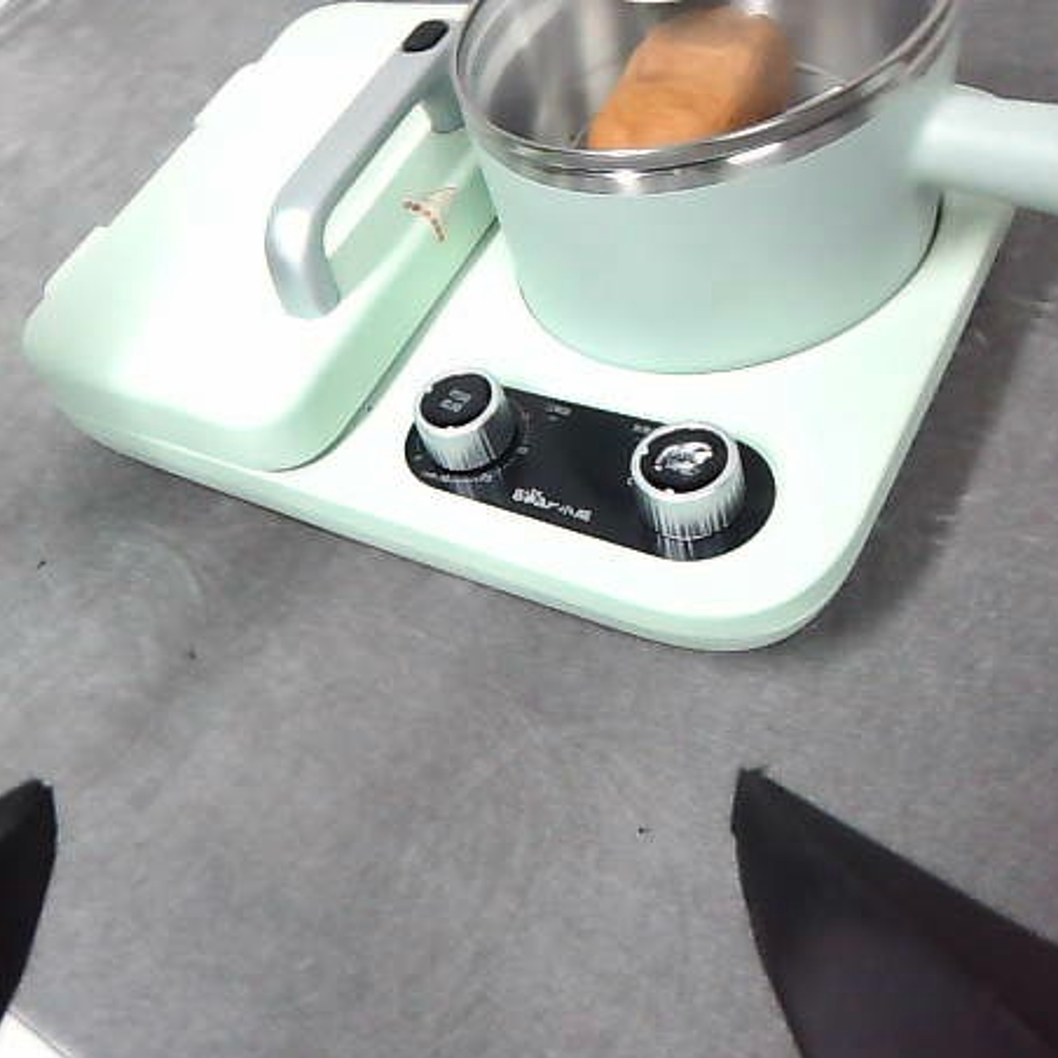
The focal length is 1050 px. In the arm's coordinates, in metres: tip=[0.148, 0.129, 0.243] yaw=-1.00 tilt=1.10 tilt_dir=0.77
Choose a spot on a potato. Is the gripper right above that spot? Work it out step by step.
Potato: at (691, 78)
Where the gripper would land: below the picture
Error right in the picture ≈ 0.069 m
Error up in the picture ≈ 0.270 m
Picture right, in the arm's axes = (cos(yaw), sin(yaw)) = (cos(-1.00), sin(-1.00)) = (0.540, -0.841)
Picture up, in the arm's axes = (-sin(yaw), cos(yaw)) = (0.841, 0.540)
Move = error right × picture right + error up × picture up = 0.069 × (0.540, -0.841) + 0.270 × (0.841, 0.540) = (0.264, 0.088) m
New position = tip + move = (0.148, 0.129) + (0.264, 0.088) = (0.412, 0.217) m
Length of the move = √(0.264² + 0.088²) = 0.278 m
Lined up (within 0.02 m)? 0.278 ≥ 0.02, so no
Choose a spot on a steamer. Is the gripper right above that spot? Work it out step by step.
Steamer: at (703, 260)
Where the gripper would land: below the picture
Error right in the picture ≈ 0.060 m
Error up in the picture ≈ 0.228 m
Picture right, in the arm's axes = (cos(yaw), sin(yaw)) = (cos(-1.00), sin(-1.00)) = (0.540, -0.841)
Picture up, in the arm's axes = (-sin(yaw), cos(yaw)) = (0.841, 0.540)
Move = error right × picture right + error up × picture up = 0.060 × (0.540, -0.841) + 0.228 × (0.841, 0.540) = (0.224, 0.073) m
New position = tip + move = (0.148, 0.129) + (0.224, 0.073) = (0.372, 0.202) m
Length of the move = √(0.224² + 0.073²) = 0.236 m
Lined up (within 0.02 m)? 0.236 ≥ 0.02, so no
